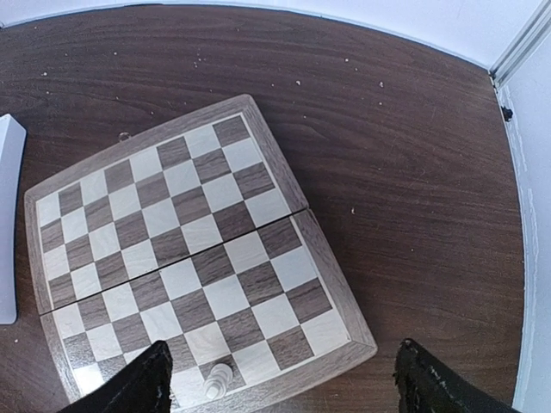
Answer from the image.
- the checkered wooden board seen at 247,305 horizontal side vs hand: left
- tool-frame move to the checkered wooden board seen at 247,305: 2.8 cm to the left, 8.0 cm down, 11.3 cm forward
